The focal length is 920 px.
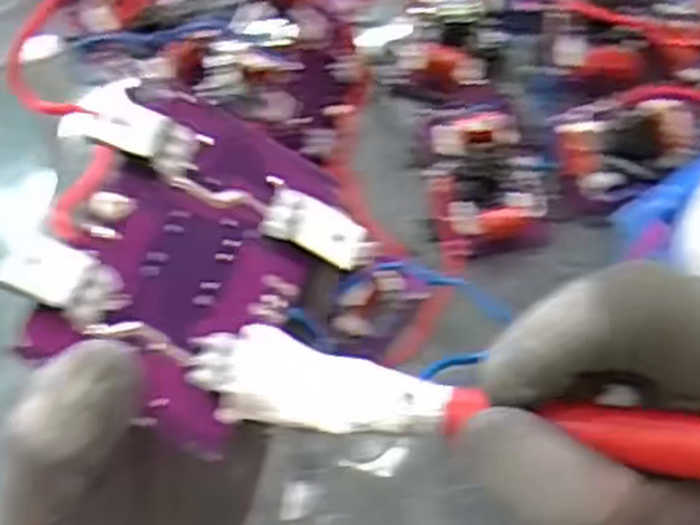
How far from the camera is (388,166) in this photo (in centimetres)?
59.2

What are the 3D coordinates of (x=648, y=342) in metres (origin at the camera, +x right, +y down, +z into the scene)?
(0.062, 0.017, 0.194)

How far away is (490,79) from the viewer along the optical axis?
591 millimetres

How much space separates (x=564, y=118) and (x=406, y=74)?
0.102 meters

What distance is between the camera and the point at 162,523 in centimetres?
27.8

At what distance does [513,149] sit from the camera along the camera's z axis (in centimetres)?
57.0

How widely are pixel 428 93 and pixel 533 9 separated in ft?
0.273

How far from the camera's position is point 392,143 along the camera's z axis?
0.591 metres

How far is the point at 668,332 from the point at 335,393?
92 millimetres

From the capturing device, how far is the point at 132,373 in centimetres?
23.9

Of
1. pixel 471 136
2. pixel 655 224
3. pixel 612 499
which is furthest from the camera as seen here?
pixel 471 136

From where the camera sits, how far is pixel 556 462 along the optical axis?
20.5cm

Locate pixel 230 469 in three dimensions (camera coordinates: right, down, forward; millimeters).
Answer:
(-38, 66, 293)

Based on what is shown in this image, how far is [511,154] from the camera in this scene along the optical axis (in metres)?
0.569

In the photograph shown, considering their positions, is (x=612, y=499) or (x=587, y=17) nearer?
(x=612, y=499)

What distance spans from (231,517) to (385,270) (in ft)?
0.847

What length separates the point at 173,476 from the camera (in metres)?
0.278

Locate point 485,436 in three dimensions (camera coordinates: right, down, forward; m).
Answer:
(0.030, 0.039, 0.208)

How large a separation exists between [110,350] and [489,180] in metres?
0.371

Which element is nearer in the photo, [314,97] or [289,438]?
[289,438]

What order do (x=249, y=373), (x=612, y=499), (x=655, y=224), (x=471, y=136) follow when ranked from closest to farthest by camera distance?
(x=612, y=499) → (x=249, y=373) → (x=655, y=224) → (x=471, y=136)

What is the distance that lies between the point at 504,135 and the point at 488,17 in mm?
81

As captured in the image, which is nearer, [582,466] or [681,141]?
[582,466]
